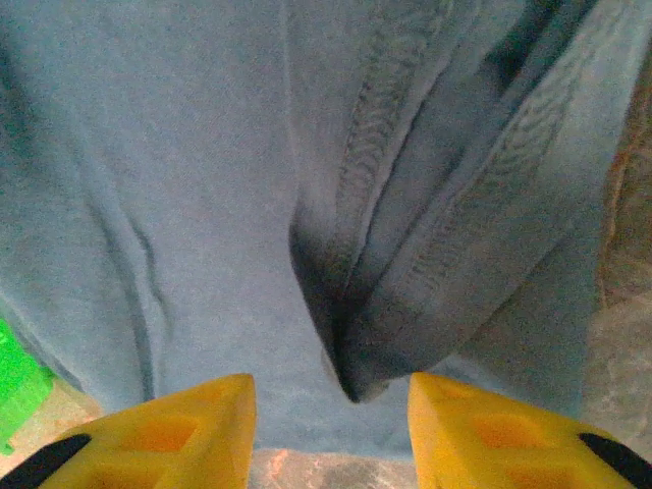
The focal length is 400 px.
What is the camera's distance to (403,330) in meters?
0.099

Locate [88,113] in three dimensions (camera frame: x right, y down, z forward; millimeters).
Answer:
(-73, -39, 119)

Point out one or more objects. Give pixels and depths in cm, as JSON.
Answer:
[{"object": "slate-blue shirt", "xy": [204, 153], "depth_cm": 11.0}]

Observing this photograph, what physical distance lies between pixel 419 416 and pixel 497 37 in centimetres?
7.2

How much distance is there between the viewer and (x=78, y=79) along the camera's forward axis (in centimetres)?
11.1

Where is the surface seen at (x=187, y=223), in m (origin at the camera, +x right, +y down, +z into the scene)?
(-0.047, -0.006, 0.132)

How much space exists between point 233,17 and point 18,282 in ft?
0.499

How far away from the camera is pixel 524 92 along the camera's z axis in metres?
0.063

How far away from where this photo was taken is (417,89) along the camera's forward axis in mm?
72

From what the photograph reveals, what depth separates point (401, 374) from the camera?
10.5 centimetres

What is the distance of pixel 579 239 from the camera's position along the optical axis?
0.071m

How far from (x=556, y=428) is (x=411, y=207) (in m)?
0.048

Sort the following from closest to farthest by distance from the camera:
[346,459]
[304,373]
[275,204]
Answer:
[275,204] < [304,373] < [346,459]

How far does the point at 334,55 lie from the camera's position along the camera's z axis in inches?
2.98

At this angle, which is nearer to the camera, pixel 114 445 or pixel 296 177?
pixel 114 445

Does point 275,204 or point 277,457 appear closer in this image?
point 275,204

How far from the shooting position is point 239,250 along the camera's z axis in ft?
0.417

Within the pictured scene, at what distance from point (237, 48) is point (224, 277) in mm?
78
